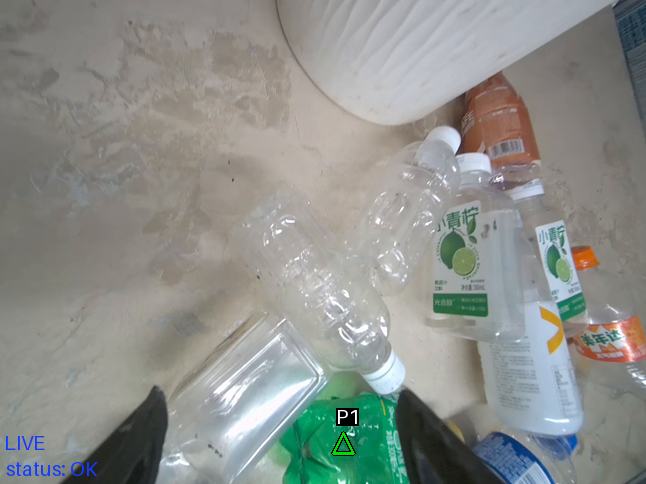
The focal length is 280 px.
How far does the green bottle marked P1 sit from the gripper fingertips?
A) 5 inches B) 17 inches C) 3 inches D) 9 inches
A)

